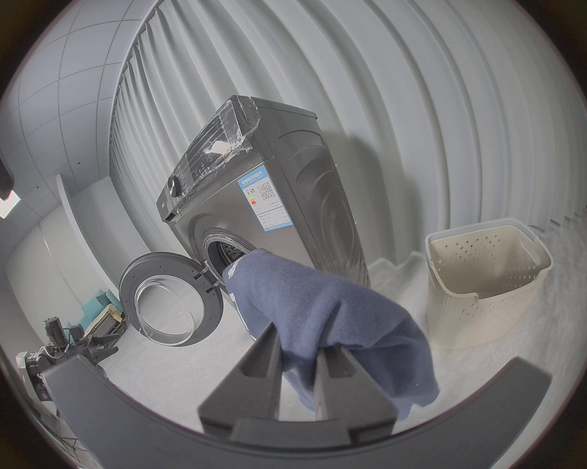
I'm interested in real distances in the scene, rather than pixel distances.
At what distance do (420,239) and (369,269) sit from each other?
33.8 cm

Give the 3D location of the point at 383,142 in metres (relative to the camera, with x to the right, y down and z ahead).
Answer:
(0.365, -0.374, 0.540)

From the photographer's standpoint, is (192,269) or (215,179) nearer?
(215,179)

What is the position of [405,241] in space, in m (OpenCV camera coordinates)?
(0.593, 0.039, 0.739)

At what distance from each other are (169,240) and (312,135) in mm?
2556

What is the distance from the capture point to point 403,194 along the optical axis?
2.115 ft

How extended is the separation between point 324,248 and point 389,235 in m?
0.582

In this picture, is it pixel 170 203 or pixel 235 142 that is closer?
pixel 235 142

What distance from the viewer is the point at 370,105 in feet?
1.571

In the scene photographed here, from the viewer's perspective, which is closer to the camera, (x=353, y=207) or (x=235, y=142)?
(x=235, y=142)

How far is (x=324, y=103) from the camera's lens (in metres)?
0.562

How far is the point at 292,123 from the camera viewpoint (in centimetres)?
31.8

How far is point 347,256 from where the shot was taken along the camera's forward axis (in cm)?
47.3

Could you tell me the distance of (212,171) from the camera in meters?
0.268

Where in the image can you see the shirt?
(330,312)

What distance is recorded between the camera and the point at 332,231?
0.396 m

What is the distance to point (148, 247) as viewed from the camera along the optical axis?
2.981 m

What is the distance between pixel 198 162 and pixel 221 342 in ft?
3.393

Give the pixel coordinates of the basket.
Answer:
(483, 275)
